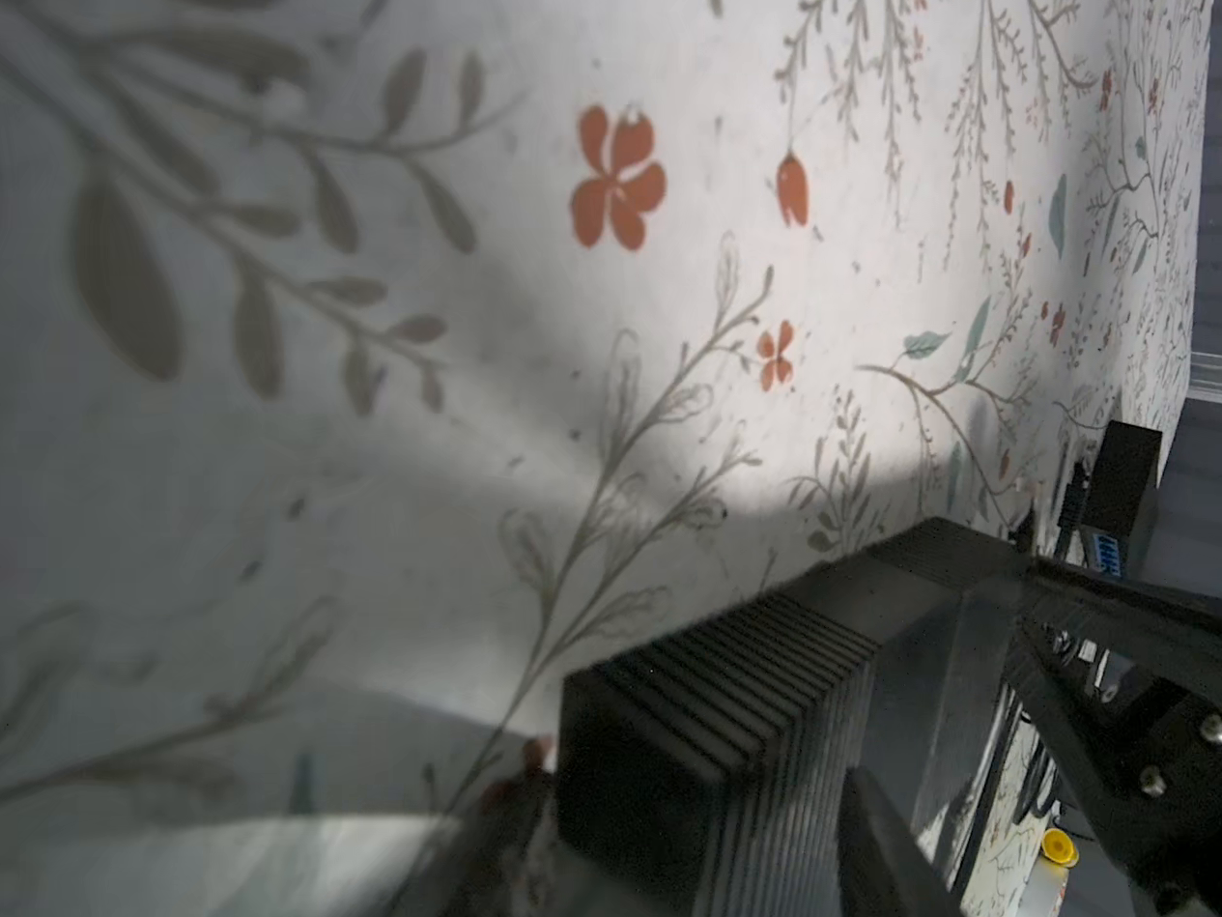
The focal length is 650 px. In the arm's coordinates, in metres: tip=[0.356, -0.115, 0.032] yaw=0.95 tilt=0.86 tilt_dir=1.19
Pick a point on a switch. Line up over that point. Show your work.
Switch: pixel (703, 761)
Going straight down, the gripper lands at: (691, 813)
Gap right in the picture ≈ -0.003 m
Gap up in the picture ≈ 0.013 m
Picture right, in the arm's axes = (cos(yaw), sin(yaw)) = (cos(0.95), sin(0.95)) = (0.582, 0.813)
Picture up, in the arm's axes = (-sin(yaw), cos(yaw)) = (-0.813, 0.582)
Move = gap right × picture right + gap up × picture up = -0.003 × (0.582, 0.813) + 0.013 × (-0.813, 0.582) = (-0.012, 0.005) m
Target = tip + move = (0.356, -0.115) + (-0.012, 0.005) = (0.344, -0.110) m
Length of the move = √((-0.012)² + 0.005²) = 0.013 m
Already lined up (within 0.02 m)? 0.013 < 0.02, so yes
